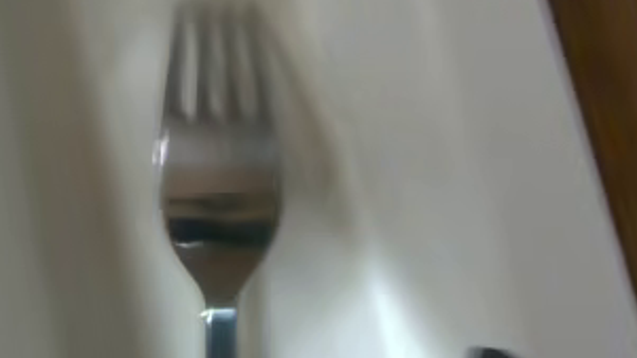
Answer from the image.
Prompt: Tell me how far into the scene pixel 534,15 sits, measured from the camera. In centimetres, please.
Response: I'd say 13.3 cm.

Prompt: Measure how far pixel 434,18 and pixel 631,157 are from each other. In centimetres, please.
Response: approx 8.1 cm

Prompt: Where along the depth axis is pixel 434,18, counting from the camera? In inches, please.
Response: The camera is 5.2 in from pixel 434,18.

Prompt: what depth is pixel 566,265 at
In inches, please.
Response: Close to 5.1 in.

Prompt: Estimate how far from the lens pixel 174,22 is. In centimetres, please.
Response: Maybe 16.3 cm.

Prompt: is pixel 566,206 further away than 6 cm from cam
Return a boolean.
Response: True

